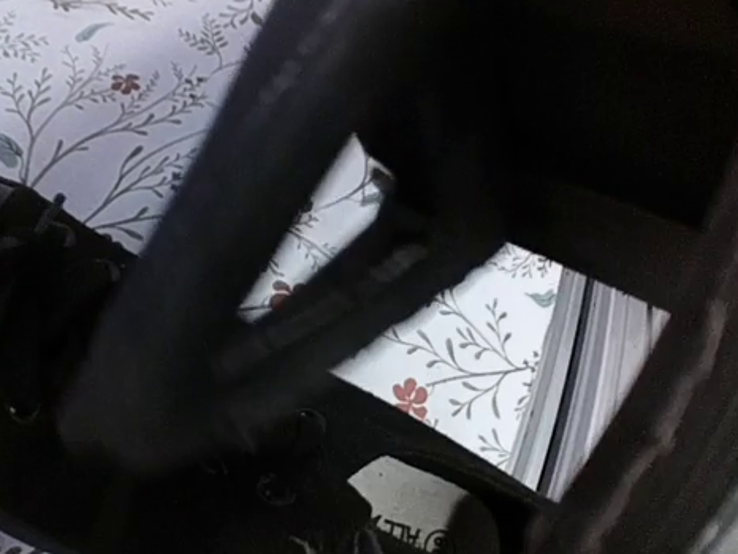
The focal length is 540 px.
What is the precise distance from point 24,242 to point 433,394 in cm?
16.6

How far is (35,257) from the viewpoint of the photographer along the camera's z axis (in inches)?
4.53

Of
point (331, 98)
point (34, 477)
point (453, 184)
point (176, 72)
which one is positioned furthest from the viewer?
point (176, 72)

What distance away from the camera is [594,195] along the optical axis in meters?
0.081

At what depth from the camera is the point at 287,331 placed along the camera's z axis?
66 millimetres

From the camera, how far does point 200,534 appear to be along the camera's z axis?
0.370ft

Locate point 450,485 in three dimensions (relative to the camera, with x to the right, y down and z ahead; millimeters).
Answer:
(28, 71, 173)

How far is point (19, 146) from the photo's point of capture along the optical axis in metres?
0.173

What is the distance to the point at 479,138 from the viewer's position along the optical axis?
7.7cm

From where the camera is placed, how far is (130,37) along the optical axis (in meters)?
0.227

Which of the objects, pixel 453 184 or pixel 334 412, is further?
pixel 334 412

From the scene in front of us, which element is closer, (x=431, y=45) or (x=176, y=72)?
(x=431, y=45)

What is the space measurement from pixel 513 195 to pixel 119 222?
0.489 feet

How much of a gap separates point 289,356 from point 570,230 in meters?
0.054

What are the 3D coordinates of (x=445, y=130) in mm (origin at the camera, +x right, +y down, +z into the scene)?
(10, -20, 70)

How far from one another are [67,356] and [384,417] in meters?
0.079

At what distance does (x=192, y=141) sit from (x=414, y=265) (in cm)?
16.9

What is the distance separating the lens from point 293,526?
4.42 inches

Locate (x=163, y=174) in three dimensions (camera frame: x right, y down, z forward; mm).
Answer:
(-82, -41, 203)

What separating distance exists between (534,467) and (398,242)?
19.3cm

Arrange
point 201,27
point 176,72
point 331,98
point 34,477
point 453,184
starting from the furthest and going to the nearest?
point 201,27
point 176,72
point 34,477
point 453,184
point 331,98

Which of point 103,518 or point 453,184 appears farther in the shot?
point 103,518

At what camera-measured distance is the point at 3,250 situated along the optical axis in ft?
0.372
